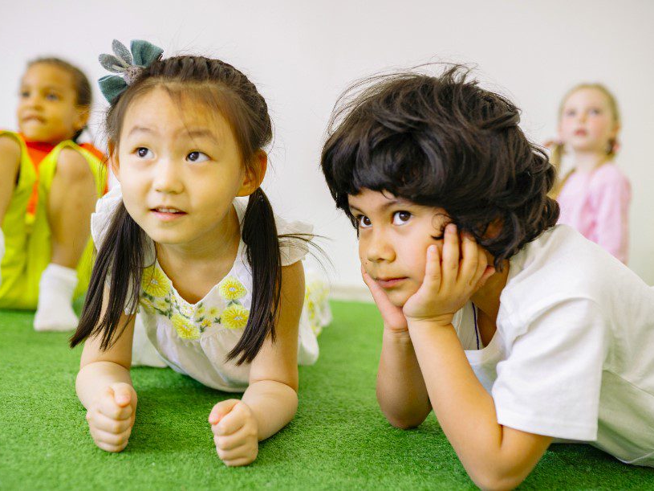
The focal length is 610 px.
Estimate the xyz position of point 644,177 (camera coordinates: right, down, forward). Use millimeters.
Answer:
(1321, -280, 2540)

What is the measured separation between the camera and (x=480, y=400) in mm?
641

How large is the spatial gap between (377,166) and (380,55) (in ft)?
6.25

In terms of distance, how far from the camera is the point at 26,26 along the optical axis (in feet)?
8.07

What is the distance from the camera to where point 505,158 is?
2.21 ft

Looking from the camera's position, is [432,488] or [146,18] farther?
[146,18]

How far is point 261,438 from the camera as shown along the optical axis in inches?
29.3

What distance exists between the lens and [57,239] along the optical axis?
1605 mm

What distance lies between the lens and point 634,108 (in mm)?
2516

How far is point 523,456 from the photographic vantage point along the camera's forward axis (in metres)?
0.61

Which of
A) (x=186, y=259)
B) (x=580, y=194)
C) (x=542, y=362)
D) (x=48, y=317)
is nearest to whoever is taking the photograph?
(x=542, y=362)

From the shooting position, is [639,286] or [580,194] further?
[580,194]

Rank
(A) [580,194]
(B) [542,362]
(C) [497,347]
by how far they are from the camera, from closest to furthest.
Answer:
(B) [542,362] < (C) [497,347] < (A) [580,194]

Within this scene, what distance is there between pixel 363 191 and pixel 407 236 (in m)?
0.07

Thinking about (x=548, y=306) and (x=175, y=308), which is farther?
(x=175, y=308)

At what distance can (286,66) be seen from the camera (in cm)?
244

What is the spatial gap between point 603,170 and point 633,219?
30 cm

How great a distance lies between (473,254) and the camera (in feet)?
2.20

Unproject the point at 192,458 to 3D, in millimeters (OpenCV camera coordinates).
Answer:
(-155, 245, 694)

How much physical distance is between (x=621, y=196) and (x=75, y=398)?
6.99 ft

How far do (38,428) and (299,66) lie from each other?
1959 mm

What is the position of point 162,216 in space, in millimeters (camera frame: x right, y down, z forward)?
(-212, -37, 776)

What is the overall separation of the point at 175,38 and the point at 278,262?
5.46 feet
